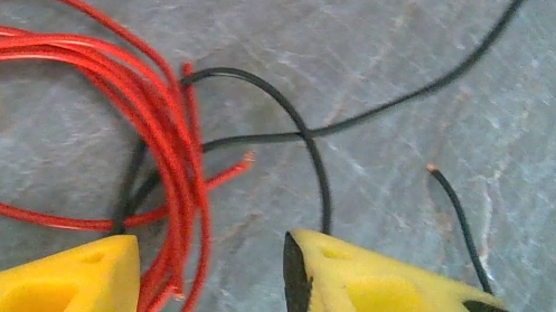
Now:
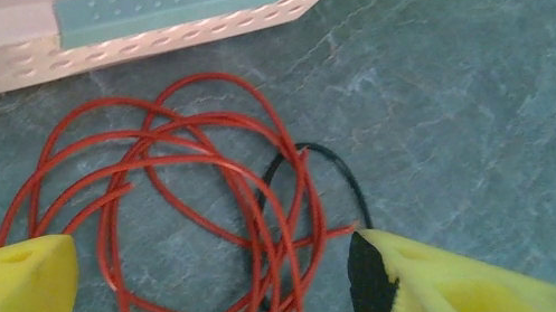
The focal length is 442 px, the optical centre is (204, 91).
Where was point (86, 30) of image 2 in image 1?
out of view
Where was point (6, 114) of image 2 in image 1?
out of view
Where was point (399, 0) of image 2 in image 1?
out of view
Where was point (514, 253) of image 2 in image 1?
[443, 94]
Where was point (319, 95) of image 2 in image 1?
out of view
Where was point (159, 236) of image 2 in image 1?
out of view
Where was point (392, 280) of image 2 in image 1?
on the gripper
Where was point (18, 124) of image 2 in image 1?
out of view
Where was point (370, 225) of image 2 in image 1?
[273, 84]
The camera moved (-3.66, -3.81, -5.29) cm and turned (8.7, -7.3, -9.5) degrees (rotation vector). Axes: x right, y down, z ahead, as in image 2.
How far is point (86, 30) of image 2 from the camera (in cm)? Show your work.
In image 1: out of view, so can't triangulate
Depth by eye ≈ 12.6 cm
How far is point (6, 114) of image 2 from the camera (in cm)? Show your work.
In image 1: out of view, so can't triangulate
Depth by eye ≈ 19.1 cm
